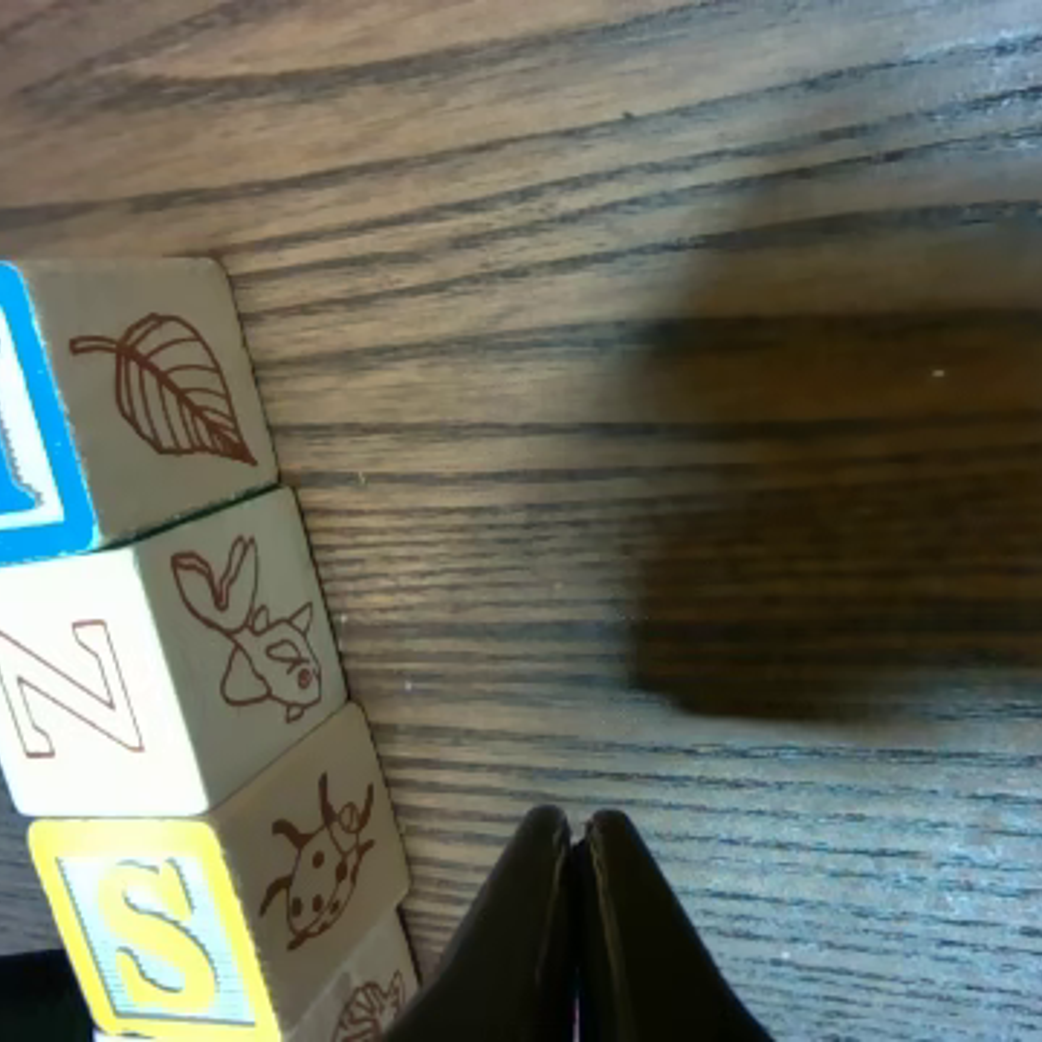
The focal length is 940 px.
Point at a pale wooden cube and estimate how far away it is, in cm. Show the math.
Location: (151, 661)
Edges: (120, 549), (190, 815)
Size in the image = sqrt((190 - 120)^2 + (815 - 549)^2) = 275 px
Physical size: about 3.0 cm
Depth = focal length * physical size / size in the image = 940 * 3.0 / 275 = 10.3 cm
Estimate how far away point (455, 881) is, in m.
0.130
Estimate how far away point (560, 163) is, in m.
0.100
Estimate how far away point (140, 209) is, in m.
0.119
